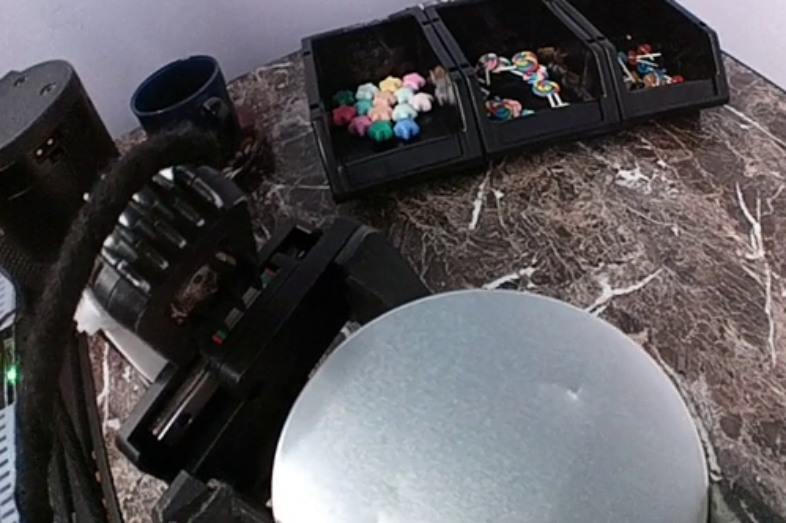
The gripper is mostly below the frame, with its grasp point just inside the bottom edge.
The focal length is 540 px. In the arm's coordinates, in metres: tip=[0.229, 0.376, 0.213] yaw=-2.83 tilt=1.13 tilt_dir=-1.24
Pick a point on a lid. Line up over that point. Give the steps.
Lid: pixel (492, 474)
Spot straight below the gripper: (470, 520)
Gap right in the picture: about 0.004 m
Gap up in the picture: about 0.006 m
Picture right, in the arm's axes = (cos(yaw), sin(yaw)) = (cos(-2.83), sin(-2.83)) = (-0.952, -0.307)
Picture up, in the arm's axes = (-sin(yaw), cos(yaw)) = (0.307, -0.952)
Move = gap right * picture right + gap up * picture up = 0.004 * (-0.952, -0.307) + 0.006 * (0.307, -0.952) = (-0.002, -0.007) m
New position = tip + move = (0.229, 0.376) + (-0.002, -0.007) = (0.227, 0.369) m
Distance to move = sqrt((-0.002)^2 + (-0.007)^2) = 0.007 m
Lined up to begin with (within 0.02 m)? 0.007 < 0.02, so yes
